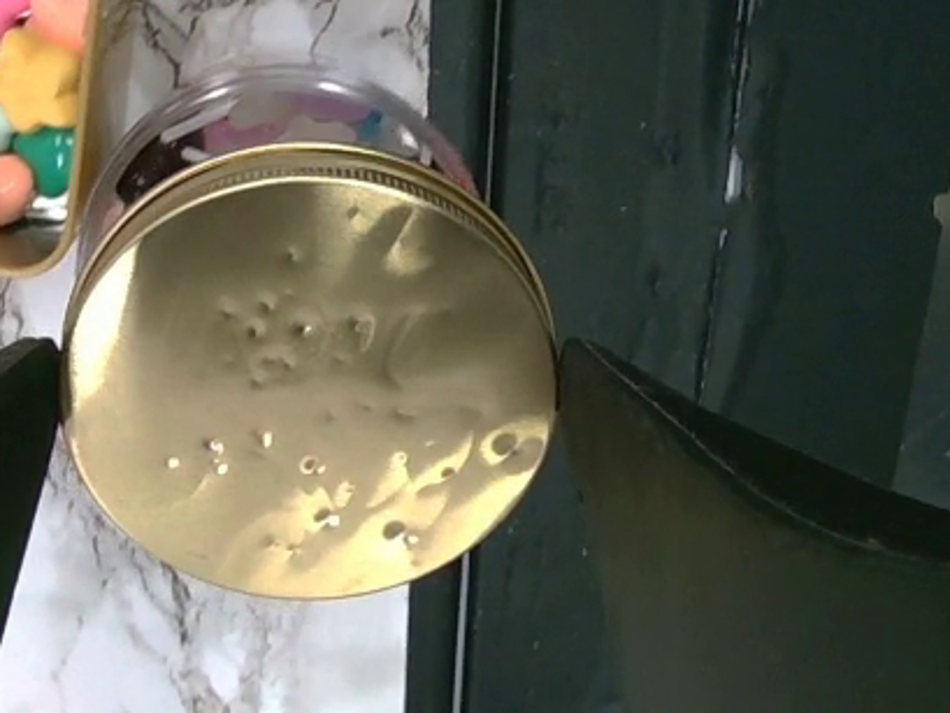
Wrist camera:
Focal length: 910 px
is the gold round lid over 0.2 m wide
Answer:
no
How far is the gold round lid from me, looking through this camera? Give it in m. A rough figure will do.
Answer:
around 0.14 m
